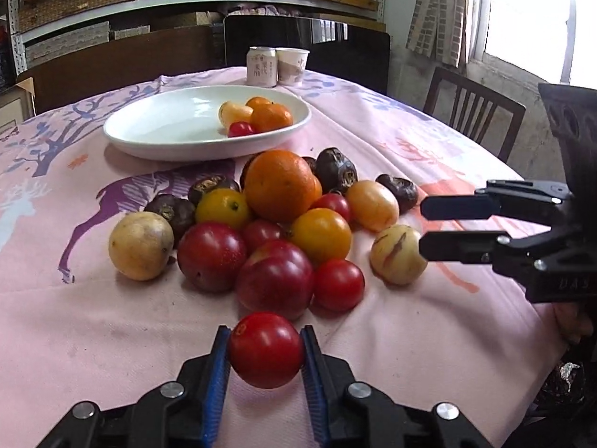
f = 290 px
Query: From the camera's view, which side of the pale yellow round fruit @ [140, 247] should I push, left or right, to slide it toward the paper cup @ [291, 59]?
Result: left
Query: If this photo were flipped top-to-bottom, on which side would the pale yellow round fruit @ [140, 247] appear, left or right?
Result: left
